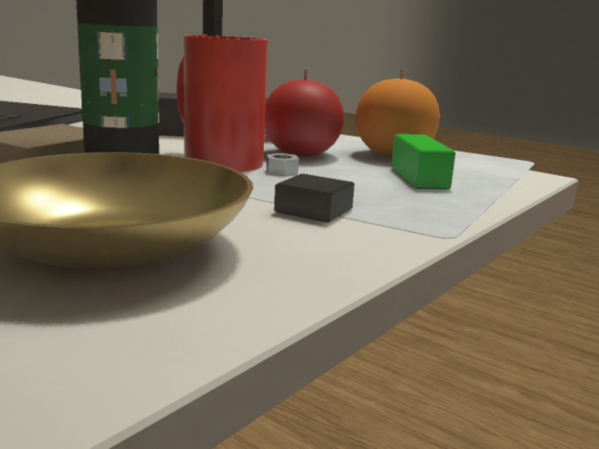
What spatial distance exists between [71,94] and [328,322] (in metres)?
0.812

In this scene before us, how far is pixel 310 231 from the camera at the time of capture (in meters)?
0.393

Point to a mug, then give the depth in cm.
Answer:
(224, 99), 50.9 cm

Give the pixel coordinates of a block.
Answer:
[314, 196]

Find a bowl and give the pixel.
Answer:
(100, 203)

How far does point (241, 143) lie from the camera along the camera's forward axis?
0.524 metres

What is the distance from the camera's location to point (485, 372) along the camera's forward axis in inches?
59.66

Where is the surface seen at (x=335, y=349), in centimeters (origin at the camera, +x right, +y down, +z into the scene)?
(1.7, 5.8, 28.9)

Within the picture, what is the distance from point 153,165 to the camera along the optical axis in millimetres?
408

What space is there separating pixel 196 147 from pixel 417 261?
248 millimetres

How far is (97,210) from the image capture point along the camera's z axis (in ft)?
1.271

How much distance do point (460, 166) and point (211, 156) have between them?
0.789 ft

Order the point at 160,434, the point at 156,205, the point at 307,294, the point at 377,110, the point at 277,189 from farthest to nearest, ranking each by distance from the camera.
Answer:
1. the point at 377,110
2. the point at 277,189
3. the point at 156,205
4. the point at 307,294
5. the point at 160,434

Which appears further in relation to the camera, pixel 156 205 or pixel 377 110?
pixel 377 110

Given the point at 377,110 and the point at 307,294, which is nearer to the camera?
the point at 307,294

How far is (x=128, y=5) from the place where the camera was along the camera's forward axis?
456 mm

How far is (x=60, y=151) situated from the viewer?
0.511 m

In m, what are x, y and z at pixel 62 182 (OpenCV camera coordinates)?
(-0.148, -0.026, 0.389)

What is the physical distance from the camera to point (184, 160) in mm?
404

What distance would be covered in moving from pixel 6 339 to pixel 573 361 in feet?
5.248
